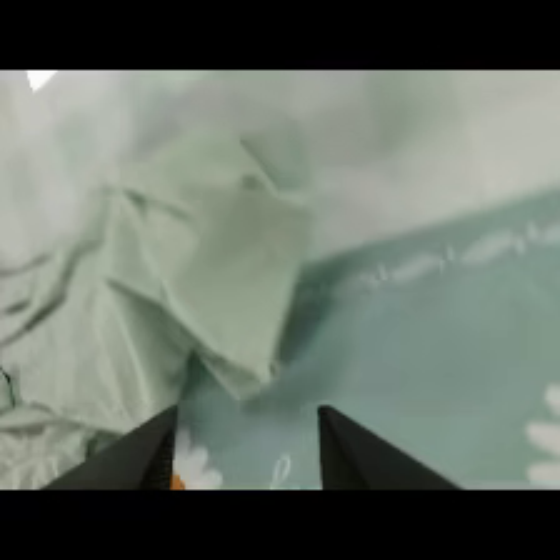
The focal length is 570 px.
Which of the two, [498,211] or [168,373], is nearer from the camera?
[498,211]

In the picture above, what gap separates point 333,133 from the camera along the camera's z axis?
11.53 inches

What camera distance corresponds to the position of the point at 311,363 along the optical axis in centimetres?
32.8

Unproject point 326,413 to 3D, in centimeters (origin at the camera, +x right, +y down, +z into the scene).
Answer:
(2.7, 3.3, 18.6)

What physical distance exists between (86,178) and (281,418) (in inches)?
8.73

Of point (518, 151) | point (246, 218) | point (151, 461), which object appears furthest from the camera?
point (246, 218)

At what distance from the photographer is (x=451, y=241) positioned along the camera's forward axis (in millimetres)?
265

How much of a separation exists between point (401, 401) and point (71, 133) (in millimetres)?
294

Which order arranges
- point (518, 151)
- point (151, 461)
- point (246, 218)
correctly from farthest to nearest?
point (246, 218)
point (518, 151)
point (151, 461)

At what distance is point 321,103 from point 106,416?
10.95 inches

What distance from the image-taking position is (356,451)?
15.5 centimetres

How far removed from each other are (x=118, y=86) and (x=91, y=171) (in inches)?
2.57

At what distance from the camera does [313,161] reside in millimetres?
303

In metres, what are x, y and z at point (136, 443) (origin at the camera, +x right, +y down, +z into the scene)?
(-0.029, 0.037, 0.158)

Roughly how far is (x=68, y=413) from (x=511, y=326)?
1.137ft

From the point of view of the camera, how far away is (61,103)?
16.18 inches

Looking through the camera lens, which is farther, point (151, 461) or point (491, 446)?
point (491, 446)

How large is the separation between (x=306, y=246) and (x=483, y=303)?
0.098 m

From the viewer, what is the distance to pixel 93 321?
17.32 inches

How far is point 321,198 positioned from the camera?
11.98 inches

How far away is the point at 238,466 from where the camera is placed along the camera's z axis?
1.250 ft

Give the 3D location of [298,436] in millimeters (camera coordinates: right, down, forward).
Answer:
(33, 75, 344)
